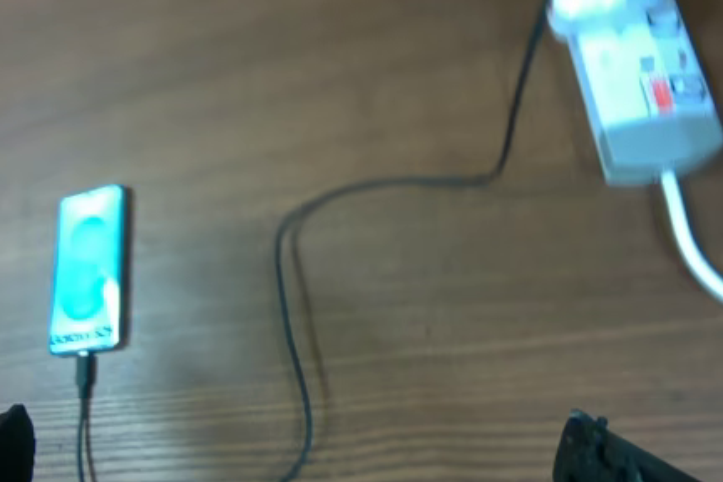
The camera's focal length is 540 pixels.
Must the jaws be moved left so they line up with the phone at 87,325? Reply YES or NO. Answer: YES
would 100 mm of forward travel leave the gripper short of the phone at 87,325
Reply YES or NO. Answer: YES
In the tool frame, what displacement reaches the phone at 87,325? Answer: 173 mm to the left / 175 mm down / 304 mm forward
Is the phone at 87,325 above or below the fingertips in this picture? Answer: above
